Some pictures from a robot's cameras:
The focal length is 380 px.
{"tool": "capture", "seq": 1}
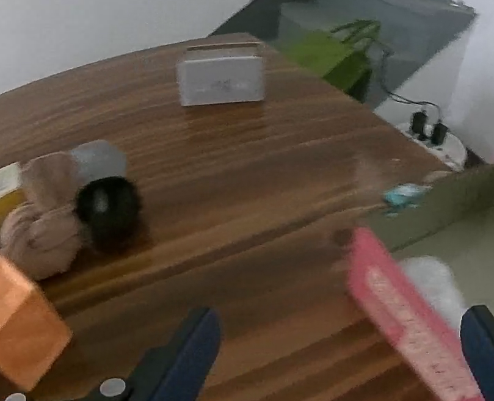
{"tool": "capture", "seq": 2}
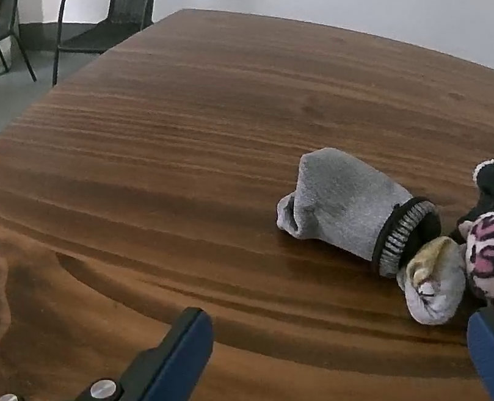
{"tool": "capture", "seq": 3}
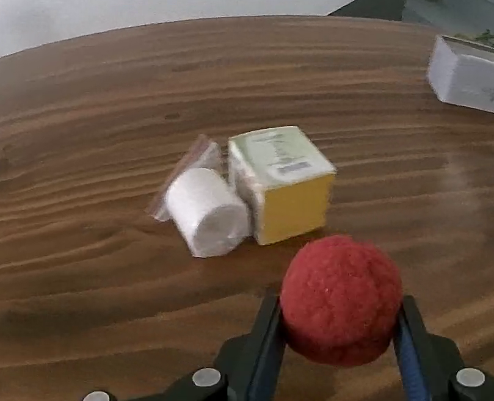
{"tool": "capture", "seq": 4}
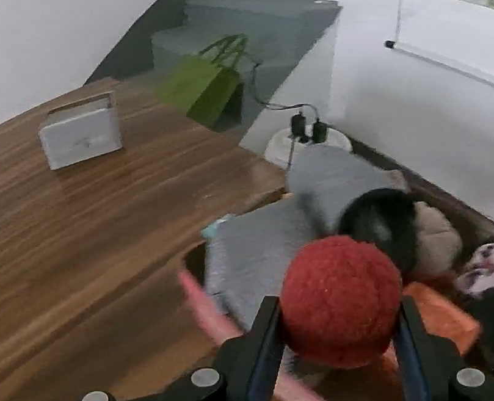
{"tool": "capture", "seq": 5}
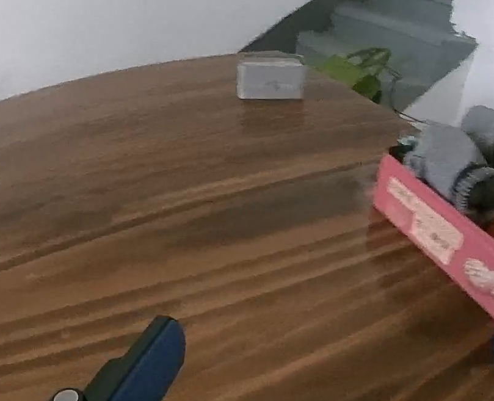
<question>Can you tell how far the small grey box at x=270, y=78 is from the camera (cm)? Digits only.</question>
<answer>58.0</answer>
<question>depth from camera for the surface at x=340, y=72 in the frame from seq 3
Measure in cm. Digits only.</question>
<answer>40.2</answer>
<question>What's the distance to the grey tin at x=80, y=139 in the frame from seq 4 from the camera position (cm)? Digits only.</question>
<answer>45.5</answer>
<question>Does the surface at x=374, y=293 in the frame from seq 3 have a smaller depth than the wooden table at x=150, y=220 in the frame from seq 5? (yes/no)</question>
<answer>Yes</answer>
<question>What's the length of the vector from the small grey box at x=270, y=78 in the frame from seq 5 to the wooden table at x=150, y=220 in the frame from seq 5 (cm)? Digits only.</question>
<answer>33.8</answer>
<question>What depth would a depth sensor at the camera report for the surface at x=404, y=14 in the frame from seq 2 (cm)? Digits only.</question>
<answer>152.7</answer>
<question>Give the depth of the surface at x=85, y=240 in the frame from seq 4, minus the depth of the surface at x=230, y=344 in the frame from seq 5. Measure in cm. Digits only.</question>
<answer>11.4</answer>
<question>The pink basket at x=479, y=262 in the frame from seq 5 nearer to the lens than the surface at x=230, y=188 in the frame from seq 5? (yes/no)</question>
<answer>Yes</answer>
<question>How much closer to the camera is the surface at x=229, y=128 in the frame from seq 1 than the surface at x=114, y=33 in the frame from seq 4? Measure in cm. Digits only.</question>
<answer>129.3</answer>
